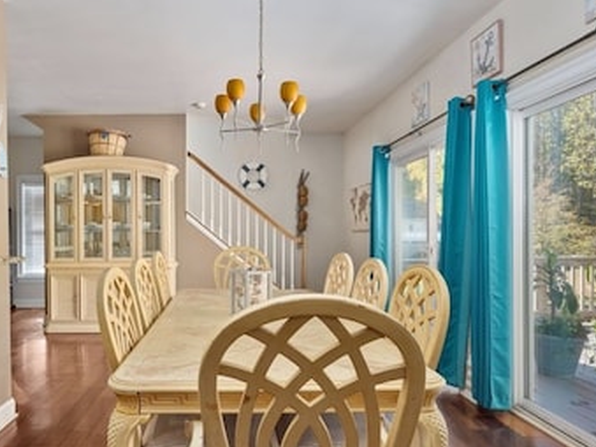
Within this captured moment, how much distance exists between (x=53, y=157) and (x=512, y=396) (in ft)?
16.6

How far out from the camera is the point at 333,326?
90 cm

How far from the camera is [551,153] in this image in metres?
3.05

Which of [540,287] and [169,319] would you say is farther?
[540,287]

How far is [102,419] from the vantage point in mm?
2707

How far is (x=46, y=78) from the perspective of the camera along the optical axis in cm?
402

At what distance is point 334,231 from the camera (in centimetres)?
696

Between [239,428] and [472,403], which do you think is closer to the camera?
[239,428]

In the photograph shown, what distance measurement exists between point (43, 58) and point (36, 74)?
43cm

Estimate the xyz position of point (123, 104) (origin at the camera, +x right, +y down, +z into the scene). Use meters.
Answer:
(-1.93, -1.30, 5.06)

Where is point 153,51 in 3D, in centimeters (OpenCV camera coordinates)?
(-113, -132, 359)

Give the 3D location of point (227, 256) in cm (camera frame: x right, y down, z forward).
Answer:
(-61, 27, 393)

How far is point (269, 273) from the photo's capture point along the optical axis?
2.17 m

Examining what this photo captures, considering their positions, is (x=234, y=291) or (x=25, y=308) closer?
(x=234, y=291)

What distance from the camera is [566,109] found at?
2.90 metres

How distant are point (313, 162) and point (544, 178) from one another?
4.05 metres

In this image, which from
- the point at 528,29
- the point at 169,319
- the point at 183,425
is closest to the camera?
the point at 183,425

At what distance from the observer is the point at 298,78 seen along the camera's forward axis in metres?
4.39

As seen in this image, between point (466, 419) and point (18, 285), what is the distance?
6.06 m

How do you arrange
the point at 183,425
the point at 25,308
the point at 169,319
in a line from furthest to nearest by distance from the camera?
the point at 25,308 → the point at 169,319 → the point at 183,425

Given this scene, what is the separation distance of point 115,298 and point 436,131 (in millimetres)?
3211

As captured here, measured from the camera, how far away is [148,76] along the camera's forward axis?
4170 mm

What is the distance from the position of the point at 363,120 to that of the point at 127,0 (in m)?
3.78
